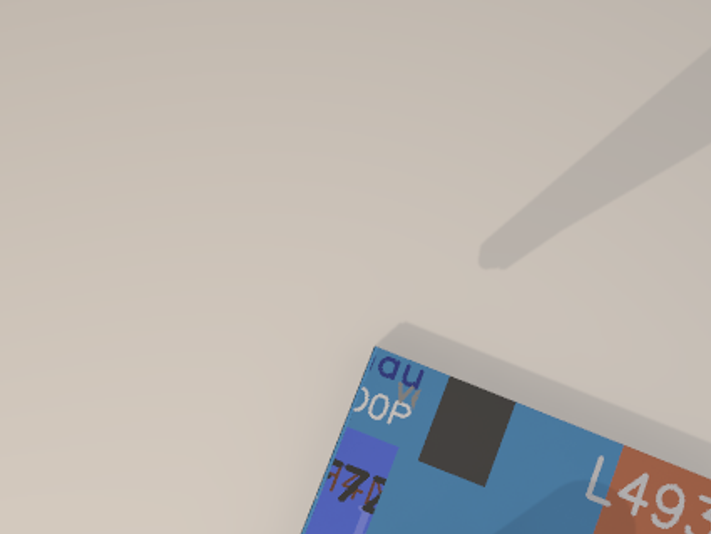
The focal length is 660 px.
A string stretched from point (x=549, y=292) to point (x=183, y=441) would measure six inches.
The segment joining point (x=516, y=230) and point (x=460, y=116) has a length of two inches.
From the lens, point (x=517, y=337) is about nine inches away.
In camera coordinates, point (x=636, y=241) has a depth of nine inches.
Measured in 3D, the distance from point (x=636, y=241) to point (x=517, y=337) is two inches.
